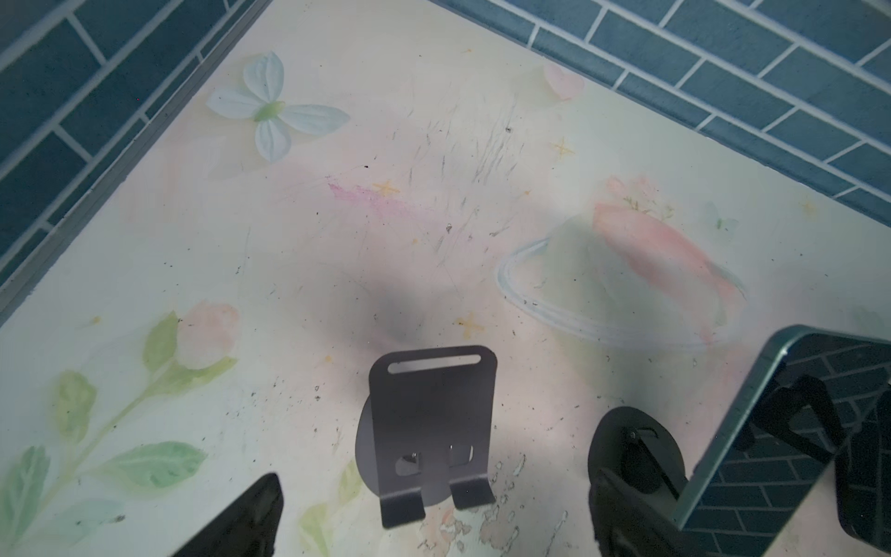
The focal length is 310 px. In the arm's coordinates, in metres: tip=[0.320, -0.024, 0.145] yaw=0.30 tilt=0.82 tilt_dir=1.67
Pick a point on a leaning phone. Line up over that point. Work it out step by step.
Leaning phone: at (796, 409)
Spot straight below the gripper: (402, 461)
Gap right in the picture ≈ 0.180 m
Gap up in the picture ≈ 0.022 m
Picture right, in the arm's axes = (cos(yaw), sin(yaw)) = (cos(0.30), sin(0.30)) = (0.955, 0.296)
Picture up, in the arm's axes = (-sin(yaw), cos(yaw)) = (-0.296, 0.955)
Move = gap right × picture right + gap up × picture up = 0.180 × (0.955, 0.296) + 0.022 × (-0.296, 0.955) = (0.165, 0.074) m
Goal = tip + move = (0.320, -0.024) + (0.165, 0.074) = (0.485, 0.050) m
Distance to move = √(0.165² + 0.074²) = 0.181 m
Lined up to begin with (within 0.02 m)? 0.181 ≥ 0.02, so no
